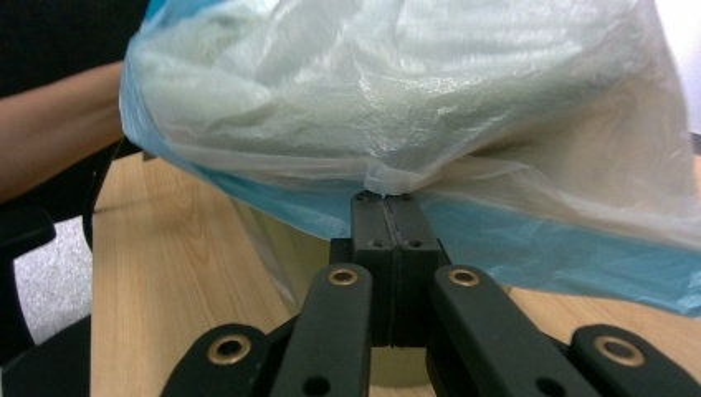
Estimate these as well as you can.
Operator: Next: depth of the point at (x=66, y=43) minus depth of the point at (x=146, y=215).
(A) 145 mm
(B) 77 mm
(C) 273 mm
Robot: (A)
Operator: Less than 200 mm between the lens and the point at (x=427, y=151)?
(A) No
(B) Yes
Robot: (B)
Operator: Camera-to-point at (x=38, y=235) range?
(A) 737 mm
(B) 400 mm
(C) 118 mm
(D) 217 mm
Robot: (B)
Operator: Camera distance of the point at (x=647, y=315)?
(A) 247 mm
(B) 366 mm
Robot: (A)
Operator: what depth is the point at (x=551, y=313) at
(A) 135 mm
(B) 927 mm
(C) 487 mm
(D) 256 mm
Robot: (D)
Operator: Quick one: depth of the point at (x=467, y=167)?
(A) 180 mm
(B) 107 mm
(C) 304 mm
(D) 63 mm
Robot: (B)
